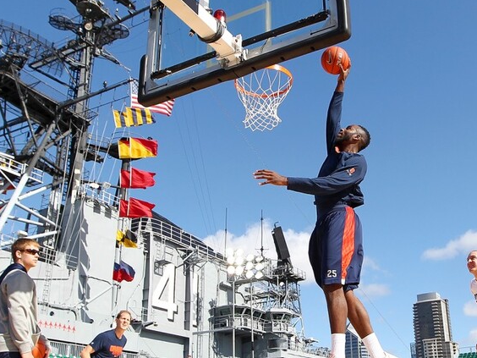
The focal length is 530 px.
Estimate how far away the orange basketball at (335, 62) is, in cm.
519.1
